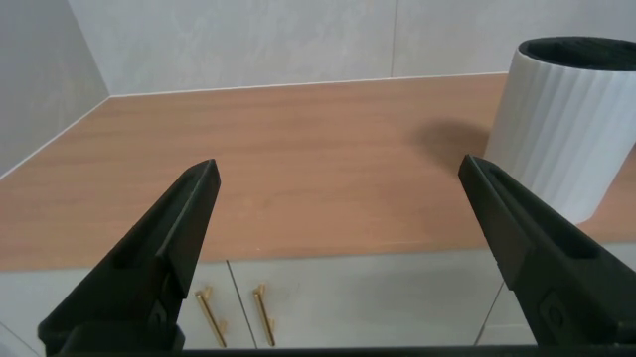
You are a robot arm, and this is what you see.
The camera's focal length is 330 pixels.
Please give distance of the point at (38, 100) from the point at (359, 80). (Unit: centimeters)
73.8
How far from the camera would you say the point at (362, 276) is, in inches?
17.0
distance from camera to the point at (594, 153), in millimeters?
338
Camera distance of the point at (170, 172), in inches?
22.0
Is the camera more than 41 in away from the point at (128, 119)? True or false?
False.
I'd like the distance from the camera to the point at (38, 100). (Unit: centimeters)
66.9
